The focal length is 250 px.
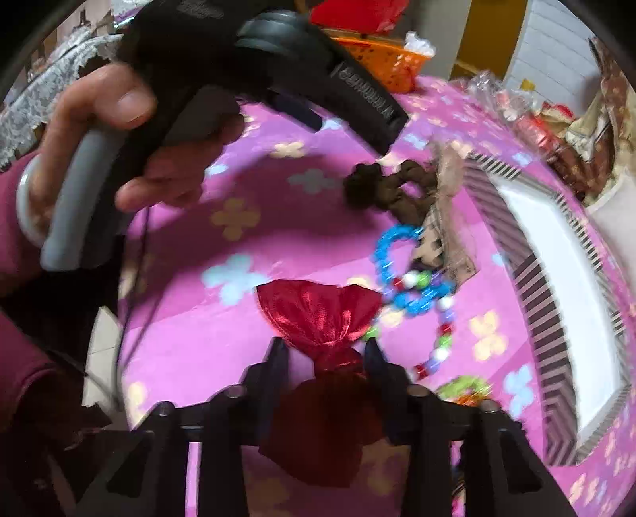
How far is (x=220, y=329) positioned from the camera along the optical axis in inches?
5.26

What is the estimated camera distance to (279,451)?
95 mm

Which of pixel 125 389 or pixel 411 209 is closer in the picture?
pixel 125 389

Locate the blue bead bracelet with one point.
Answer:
(392,254)

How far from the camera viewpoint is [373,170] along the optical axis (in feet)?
0.607

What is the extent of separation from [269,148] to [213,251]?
144mm

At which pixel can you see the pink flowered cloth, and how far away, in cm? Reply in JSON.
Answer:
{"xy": [246, 318], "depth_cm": 13.9}

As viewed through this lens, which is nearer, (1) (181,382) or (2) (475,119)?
(1) (181,382)

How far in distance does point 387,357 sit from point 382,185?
133mm

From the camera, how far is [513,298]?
0.536 feet

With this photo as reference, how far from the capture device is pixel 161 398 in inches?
4.26

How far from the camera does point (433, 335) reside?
0.143 meters

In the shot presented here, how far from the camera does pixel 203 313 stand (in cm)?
13.7

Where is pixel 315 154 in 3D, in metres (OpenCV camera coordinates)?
(-0.005, -0.133, 0.230)

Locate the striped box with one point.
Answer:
(552, 302)

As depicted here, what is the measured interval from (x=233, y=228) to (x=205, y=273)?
4.2 cm

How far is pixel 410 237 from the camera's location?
17.9cm

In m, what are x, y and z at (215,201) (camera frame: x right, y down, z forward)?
(-0.088, -0.069, 0.185)

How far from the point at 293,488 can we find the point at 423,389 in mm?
86

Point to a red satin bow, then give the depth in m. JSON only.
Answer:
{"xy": [318, 313], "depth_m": 0.125}

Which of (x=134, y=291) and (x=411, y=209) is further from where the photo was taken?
(x=411, y=209)
